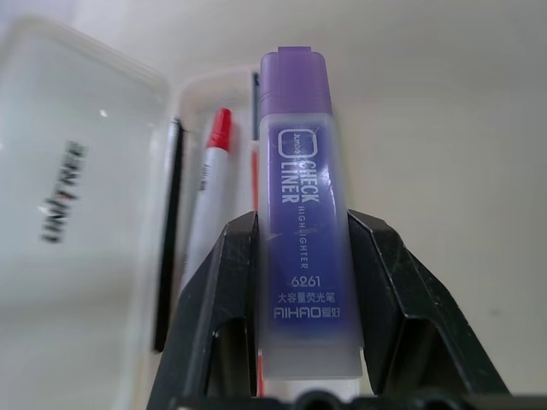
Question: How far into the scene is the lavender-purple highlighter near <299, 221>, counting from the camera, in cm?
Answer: 8.5

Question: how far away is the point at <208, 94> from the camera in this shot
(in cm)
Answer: 22.5

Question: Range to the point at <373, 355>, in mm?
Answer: 70

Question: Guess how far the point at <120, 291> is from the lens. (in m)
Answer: 0.156

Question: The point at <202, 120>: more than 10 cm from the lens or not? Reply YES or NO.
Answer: YES

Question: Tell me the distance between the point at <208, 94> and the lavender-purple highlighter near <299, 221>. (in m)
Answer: 0.168

